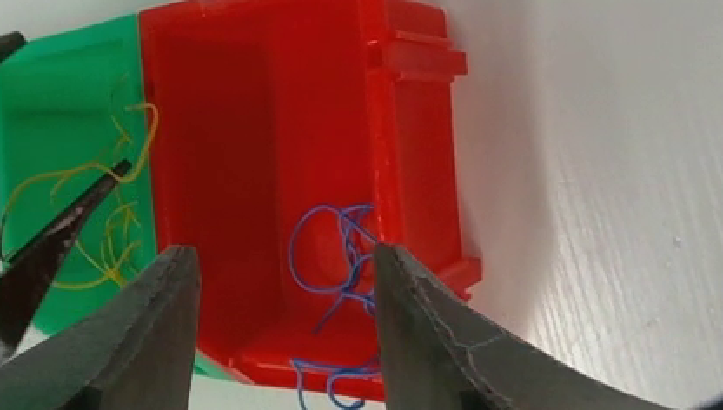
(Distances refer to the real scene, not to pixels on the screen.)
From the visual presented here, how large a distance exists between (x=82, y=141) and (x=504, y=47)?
0.793ft

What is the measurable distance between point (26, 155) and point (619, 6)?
0.295 metres

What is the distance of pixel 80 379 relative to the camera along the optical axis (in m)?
0.080

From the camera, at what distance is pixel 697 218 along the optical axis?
288 millimetres

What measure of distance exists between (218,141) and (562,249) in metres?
0.157

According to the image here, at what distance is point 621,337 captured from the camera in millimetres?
307

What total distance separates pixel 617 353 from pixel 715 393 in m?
0.035

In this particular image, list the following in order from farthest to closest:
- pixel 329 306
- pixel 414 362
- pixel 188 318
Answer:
pixel 329 306 → pixel 188 318 → pixel 414 362

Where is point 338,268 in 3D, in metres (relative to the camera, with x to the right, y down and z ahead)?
(-0.012, 0.030, 0.365)

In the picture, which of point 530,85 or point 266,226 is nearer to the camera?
point 530,85

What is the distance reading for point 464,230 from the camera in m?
0.335

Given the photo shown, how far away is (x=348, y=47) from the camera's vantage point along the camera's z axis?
0.349 metres

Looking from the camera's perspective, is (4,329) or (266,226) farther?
(266,226)

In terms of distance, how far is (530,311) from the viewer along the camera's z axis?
325 millimetres

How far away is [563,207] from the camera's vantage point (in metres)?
0.312

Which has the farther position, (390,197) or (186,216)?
(186,216)

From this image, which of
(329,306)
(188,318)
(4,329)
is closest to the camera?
(188,318)

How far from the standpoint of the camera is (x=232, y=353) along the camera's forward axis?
13.68 inches

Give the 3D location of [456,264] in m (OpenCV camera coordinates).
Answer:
(0.038, 0.024, 0.315)

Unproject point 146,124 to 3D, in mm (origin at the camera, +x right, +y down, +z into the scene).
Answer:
(-93, -35, 317)

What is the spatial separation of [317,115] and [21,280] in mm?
159

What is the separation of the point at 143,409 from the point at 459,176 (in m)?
0.257

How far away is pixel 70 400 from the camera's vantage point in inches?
2.82
